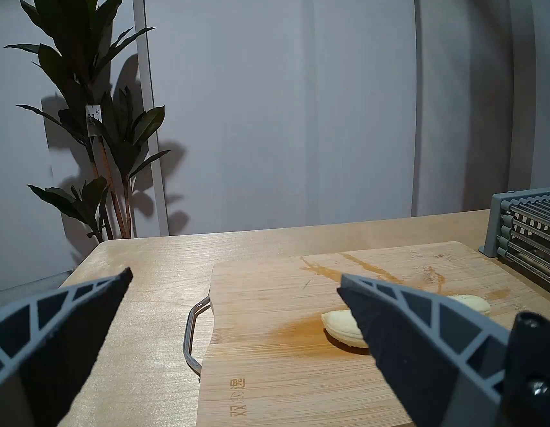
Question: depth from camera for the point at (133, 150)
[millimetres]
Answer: 1287

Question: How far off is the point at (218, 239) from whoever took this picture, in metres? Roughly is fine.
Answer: 0.54

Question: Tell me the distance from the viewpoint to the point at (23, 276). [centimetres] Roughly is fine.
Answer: 168

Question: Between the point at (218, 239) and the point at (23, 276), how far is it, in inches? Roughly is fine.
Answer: 73

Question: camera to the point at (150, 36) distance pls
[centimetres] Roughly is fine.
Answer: 140

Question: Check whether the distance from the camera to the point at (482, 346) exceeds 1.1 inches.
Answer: yes

